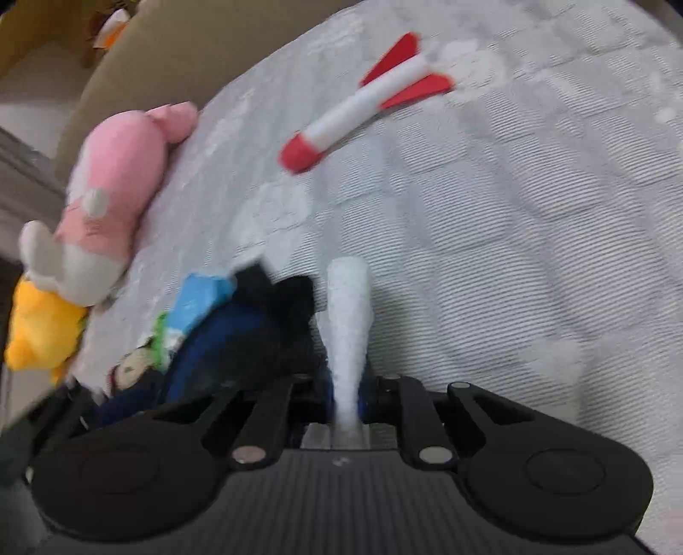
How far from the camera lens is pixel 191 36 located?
19.35 inches

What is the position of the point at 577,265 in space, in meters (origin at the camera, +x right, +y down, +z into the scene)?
(0.128, -0.014, 0.139)

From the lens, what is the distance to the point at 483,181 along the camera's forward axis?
7.41 inches

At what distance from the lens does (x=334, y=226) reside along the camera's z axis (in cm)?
24.5

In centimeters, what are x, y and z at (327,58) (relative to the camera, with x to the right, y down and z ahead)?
(-2.4, -34.6, 38.2)

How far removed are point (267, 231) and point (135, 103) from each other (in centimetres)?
75.3

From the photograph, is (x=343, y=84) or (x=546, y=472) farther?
(x=343, y=84)

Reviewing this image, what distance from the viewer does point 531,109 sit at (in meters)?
0.180

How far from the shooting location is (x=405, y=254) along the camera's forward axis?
7.99 inches

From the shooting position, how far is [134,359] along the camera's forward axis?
0.864 feet

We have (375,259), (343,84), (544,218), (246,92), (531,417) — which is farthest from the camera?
(246,92)

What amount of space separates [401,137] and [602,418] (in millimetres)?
245

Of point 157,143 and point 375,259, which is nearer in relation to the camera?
point 375,259

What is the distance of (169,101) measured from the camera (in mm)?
639

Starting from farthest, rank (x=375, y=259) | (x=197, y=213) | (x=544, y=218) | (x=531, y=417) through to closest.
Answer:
(x=197, y=213) → (x=375, y=259) → (x=544, y=218) → (x=531, y=417)

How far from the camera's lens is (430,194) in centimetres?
20.7

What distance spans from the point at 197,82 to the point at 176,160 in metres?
0.246

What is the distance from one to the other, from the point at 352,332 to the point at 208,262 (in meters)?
0.265

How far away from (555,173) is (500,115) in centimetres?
7.1

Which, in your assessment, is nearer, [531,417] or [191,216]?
[531,417]

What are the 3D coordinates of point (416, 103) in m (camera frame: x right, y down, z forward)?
(0.065, -0.167, 0.244)

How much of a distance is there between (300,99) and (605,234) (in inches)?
15.05

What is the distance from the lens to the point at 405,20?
0.324 meters
